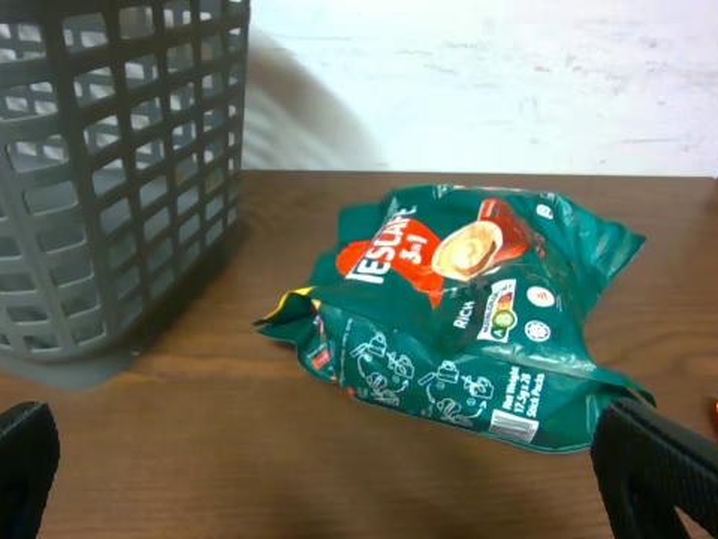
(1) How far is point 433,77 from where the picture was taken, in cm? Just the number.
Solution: 56.7
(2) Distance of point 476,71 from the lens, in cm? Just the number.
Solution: 56.7
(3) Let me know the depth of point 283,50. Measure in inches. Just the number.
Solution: 21.1
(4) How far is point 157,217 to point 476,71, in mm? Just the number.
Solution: 421
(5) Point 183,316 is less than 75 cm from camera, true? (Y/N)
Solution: Y
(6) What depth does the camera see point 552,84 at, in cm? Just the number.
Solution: 58.5
